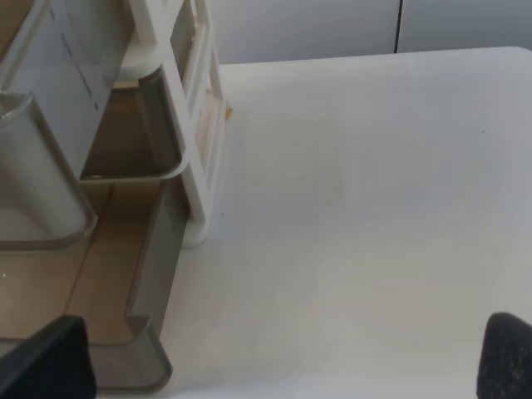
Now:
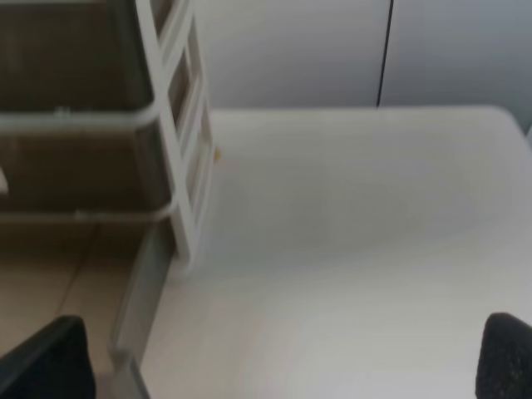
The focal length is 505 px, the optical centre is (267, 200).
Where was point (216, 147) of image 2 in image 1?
[227, 103]
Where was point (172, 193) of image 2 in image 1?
[182, 153]
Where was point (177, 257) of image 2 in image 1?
[192, 221]
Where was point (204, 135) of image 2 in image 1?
[213, 92]
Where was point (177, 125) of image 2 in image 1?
[183, 79]
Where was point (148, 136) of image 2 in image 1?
[152, 89]
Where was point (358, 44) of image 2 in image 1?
out of view
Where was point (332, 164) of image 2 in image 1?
[350, 116]
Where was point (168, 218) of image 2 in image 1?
[179, 180]
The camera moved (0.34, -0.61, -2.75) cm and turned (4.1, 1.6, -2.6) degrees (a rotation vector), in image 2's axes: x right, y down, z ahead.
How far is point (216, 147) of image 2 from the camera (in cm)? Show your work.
Match in image 1: (227, 103)
Lens distortion: small
Corrected for the turn = (227, 103) rotated by (-4.1, -1.6, 2.6) degrees = (217, 138)
Disparity in y = 138 - 147 = -9 px, too small to triangulate
Depth ~ 61.1 cm
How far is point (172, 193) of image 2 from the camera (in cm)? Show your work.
Match in image 1: (182, 153)
Lens distortion: small
Corrected for the turn = (182, 153) rotated by (-4.1, -1.6, 2.6) degrees = (169, 185)
Disparity in y = 185 - 193 = -8 px, too small to triangulate
Depth ~ 39.9 cm
